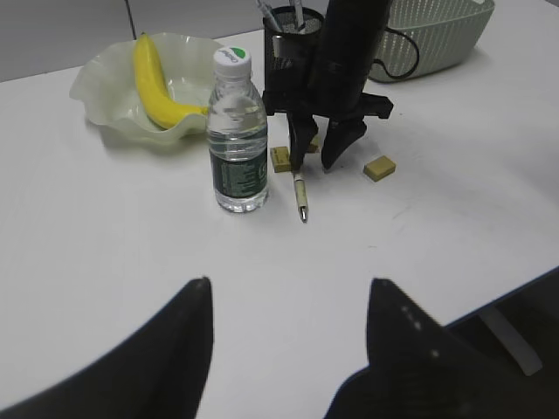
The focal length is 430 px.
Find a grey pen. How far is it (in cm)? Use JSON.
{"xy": [298, 178], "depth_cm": 49.1}
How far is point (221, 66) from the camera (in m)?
0.345
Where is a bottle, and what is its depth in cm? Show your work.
Location: (238, 124)
Opposite edges: (206, 130), (266, 130)
Apparent span = 266 - 206 = 60 px
Actual span ~ 5.5 cm
Depth = focal length * actual span / apparent span = 430 * 5.5 / 60 = 39.4 cm
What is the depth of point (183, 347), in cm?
9.1
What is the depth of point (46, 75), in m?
0.625
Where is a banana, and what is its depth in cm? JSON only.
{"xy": [166, 113], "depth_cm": 52.2}
